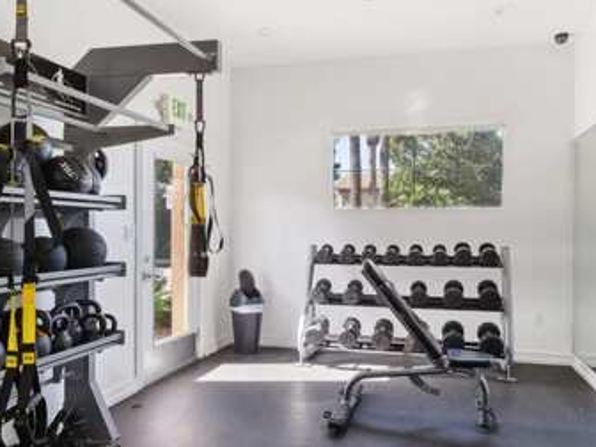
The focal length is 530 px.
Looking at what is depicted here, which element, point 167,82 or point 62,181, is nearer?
point 62,181

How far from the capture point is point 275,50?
5.34m

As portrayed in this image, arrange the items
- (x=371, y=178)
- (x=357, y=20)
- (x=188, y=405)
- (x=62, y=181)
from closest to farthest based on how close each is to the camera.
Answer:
1. (x=62, y=181)
2. (x=188, y=405)
3. (x=357, y=20)
4. (x=371, y=178)

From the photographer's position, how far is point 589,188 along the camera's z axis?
4411mm

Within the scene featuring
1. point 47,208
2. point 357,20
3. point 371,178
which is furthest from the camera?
point 371,178

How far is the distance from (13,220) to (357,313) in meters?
3.49

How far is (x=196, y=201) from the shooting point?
9.45 ft

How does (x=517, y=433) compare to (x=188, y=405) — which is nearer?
(x=517, y=433)

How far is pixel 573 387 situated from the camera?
4098 mm

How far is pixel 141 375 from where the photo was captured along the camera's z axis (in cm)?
422

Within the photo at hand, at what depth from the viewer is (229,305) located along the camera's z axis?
570cm

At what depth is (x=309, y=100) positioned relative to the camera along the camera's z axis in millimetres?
5729

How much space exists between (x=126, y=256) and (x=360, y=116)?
283cm

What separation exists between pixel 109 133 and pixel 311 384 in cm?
250

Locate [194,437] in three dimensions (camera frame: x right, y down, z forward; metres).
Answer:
(-0.63, 1.32, 3.22)

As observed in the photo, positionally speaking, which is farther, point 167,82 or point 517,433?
point 167,82

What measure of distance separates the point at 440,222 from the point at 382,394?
6.43 ft

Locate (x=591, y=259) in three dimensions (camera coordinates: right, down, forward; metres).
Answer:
(2.49, 0.31, 4.29)

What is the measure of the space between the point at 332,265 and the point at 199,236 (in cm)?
261

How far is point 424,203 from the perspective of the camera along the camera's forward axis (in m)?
5.36

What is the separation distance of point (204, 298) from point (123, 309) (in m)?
1.45

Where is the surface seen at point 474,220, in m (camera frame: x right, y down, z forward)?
(1.76, -0.02, 5.13)

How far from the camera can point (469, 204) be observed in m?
5.20
